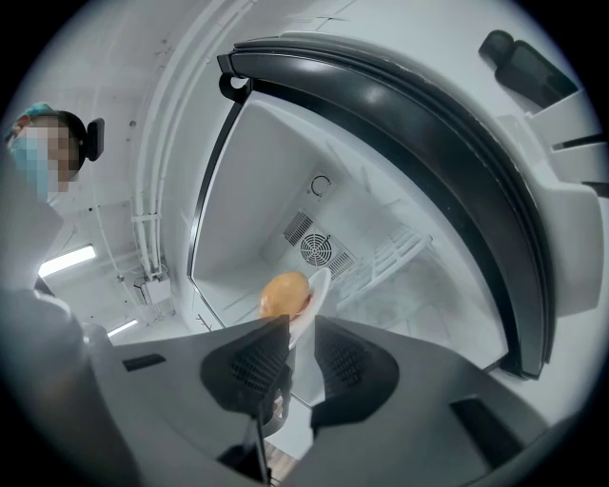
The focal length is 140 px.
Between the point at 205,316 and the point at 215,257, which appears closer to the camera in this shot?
the point at 215,257

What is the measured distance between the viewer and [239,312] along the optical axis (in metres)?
0.305

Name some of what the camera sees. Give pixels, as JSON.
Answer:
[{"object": "plate", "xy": [319, 293]}, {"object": "masked person", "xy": [37, 161]}]

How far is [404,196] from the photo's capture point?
0.089 m

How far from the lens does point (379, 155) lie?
0.084m

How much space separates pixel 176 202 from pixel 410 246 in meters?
2.414

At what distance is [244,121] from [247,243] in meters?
0.278

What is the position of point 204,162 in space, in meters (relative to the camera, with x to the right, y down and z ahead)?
(-0.977, -0.827, 1.158)

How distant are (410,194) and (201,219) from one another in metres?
0.267

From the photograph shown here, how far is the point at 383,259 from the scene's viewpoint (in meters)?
0.173

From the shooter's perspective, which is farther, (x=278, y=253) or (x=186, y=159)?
(x=186, y=159)

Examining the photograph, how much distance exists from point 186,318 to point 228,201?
15.544 ft

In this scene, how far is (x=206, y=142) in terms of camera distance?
42.25 inches

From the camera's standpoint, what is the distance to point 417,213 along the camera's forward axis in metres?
0.094

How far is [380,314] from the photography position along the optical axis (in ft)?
1.032

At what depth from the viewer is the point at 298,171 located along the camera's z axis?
0.917ft

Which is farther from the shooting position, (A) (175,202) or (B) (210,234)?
(A) (175,202)

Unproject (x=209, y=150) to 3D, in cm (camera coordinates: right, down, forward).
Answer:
(-87.9, -90.0, 109.0)
